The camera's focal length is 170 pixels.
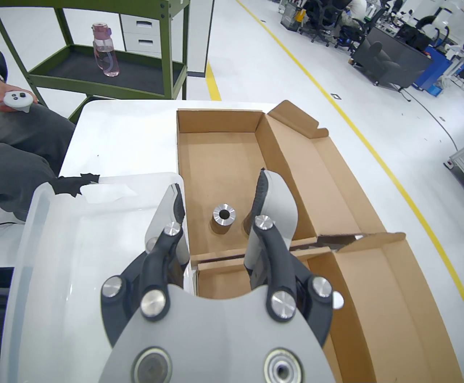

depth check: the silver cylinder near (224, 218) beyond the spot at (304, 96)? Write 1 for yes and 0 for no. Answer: 0
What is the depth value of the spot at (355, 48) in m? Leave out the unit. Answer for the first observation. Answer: 3.31
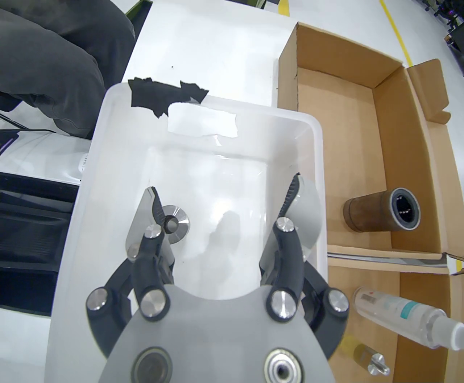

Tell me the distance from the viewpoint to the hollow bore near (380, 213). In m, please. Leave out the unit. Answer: 0.20
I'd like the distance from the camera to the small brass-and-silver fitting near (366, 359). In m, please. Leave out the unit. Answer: 0.17
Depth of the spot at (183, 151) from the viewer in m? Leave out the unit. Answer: 0.24
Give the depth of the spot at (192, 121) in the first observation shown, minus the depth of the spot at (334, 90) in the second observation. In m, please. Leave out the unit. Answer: 0.11
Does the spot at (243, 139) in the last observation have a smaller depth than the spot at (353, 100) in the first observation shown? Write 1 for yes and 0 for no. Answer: 1
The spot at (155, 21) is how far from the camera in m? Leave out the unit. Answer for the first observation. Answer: 1.39
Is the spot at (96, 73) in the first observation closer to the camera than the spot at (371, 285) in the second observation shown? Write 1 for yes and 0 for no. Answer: 0
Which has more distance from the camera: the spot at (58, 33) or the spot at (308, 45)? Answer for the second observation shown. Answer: spot at (58, 33)
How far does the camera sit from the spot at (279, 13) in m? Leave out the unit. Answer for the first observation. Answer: 4.20
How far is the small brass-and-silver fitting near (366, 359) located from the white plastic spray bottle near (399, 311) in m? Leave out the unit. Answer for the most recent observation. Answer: 0.07
